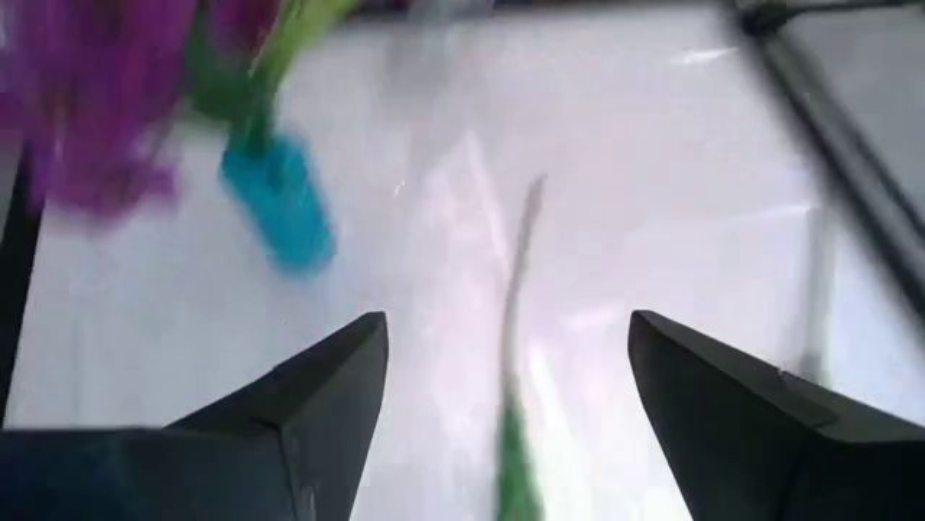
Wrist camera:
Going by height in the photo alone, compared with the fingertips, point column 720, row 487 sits lower.
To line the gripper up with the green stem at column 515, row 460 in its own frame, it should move 3.0 centimetres right and 20.3 centimetres down.
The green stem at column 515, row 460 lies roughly 26.7 centimetres from the fingertips.
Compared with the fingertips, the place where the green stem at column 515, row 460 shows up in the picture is lower.
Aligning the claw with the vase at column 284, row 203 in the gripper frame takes 13.5 centimetres left and 2.6 centimetres down.
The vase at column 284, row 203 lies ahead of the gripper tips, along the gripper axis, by 22.7 centimetres.
